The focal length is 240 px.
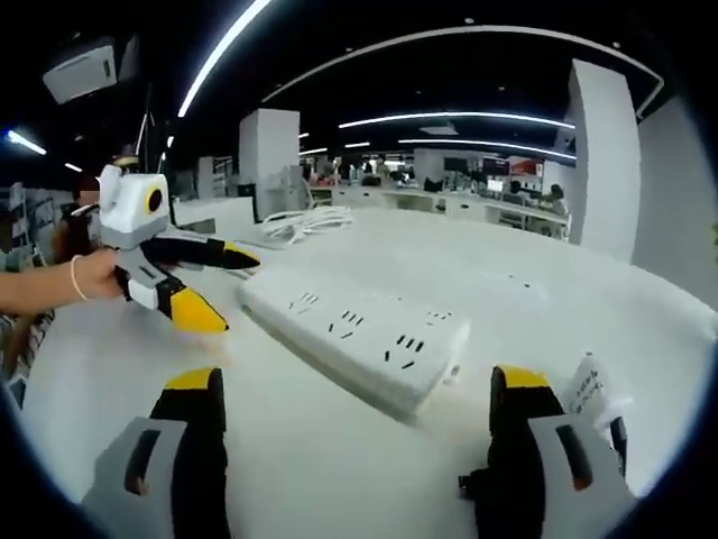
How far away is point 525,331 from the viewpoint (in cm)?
19.3

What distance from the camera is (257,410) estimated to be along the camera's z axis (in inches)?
4.62

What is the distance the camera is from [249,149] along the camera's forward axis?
3743mm

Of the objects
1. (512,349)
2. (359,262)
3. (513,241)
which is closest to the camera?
(512,349)

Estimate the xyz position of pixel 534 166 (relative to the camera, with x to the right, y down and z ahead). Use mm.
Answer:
(3519, -2026, 3389)

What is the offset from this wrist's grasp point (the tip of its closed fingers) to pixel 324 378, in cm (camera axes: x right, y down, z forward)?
(-3.4, 2.1, 2.3)

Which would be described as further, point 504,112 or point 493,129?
point 493,129

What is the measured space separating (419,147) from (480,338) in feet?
17.124

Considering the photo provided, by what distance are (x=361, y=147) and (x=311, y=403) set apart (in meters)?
5.355

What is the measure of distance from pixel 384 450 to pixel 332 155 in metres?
5.369

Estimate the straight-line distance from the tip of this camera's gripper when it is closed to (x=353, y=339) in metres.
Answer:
0.030

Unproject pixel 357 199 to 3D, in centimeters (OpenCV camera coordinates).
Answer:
(0.4, -82.2, 271.8)

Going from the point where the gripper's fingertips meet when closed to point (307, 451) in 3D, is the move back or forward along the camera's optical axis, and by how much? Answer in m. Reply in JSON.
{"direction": "back", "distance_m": 0.033}

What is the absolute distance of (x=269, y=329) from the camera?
0.201 metres

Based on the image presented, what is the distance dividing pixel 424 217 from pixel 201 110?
485.4cm

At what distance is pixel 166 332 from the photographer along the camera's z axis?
0.561 feet

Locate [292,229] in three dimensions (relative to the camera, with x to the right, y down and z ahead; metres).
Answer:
(-0.138, -0.084, 0.490)

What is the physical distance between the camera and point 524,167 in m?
3.519

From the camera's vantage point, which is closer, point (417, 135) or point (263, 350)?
point (263, 350)

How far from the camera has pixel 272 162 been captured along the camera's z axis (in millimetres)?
3842

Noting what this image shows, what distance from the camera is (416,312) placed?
0.167 m

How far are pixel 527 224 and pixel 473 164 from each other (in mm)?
2650

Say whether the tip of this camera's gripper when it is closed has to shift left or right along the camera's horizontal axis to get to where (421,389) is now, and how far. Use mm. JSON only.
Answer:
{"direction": "right", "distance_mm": 24}

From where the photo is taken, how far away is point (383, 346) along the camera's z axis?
0.145 metres

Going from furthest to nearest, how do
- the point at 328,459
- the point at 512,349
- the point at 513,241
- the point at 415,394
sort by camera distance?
the point at 513,241 → the point at 512,349 → the point at 415,394 → the point at 328,459

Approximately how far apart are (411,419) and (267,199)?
170.49 inches

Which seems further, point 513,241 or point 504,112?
point 504,112
